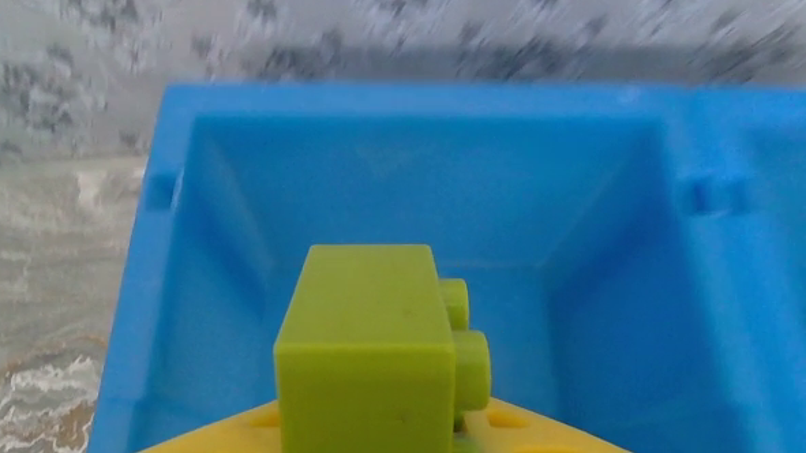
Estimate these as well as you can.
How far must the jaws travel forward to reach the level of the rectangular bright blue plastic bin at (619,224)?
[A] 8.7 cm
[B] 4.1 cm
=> A
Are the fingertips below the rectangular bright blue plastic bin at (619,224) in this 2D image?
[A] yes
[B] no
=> A
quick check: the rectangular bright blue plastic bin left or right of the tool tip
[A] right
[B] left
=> A
